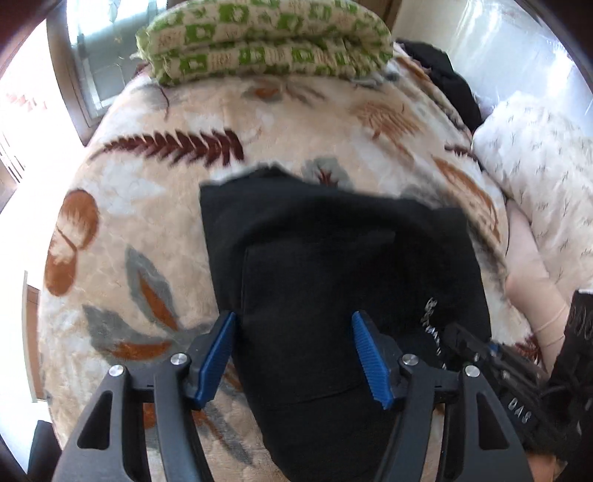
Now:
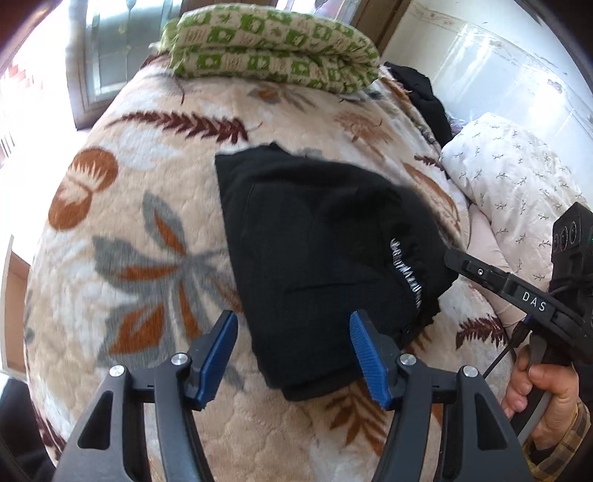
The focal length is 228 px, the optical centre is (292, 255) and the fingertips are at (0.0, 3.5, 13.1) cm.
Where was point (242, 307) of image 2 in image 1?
[244, 389]
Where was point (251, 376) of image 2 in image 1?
[259, 452]
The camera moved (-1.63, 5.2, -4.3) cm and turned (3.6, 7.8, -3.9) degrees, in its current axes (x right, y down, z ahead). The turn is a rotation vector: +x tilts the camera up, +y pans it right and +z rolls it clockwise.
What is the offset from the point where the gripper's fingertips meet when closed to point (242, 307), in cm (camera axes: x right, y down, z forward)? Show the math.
Same point in image 1: (244, 389)
Lens distortion: too large to triangulate
Estimated depth ≈ 14.3 cm
Right of the camera ≈ -3.2 cm
Down from the camera ≈ 3.4 cm
From the fingertips = (right, down, depth) - fingertips = (-3.2, 3.4, 14.3) - (0.0, 3.5, 13.1) = (-3.2, -0.1, 1.2) cm
Between the fingers? maybe
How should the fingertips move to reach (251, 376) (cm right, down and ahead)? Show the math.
Same point in image 1: (259, 452)
Lens distortion: too large to triangulate
Estimated depth ≈ 13.6 cm
Right of the camera ≈ -2.8 cm
Down from the camera ≈ 8.1 cm
From the fingertips = (right, down, depth) - fingertips = (-2.8, 8.1, 13.6) - (0.0, 3.5, 13.1) = (-2.8, 4.6, 0.5) cm
Between the fingers? no
